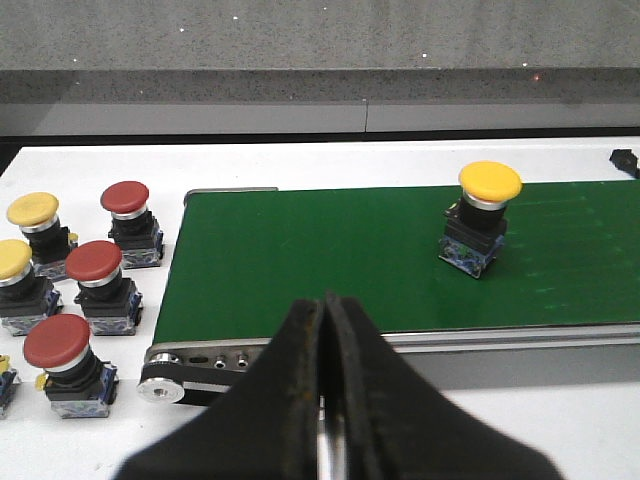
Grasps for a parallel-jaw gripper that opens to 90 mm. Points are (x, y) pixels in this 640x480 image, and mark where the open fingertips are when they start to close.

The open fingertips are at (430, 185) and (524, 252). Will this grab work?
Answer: Yes

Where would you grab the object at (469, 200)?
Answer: [[436, 200], [528, 223]]

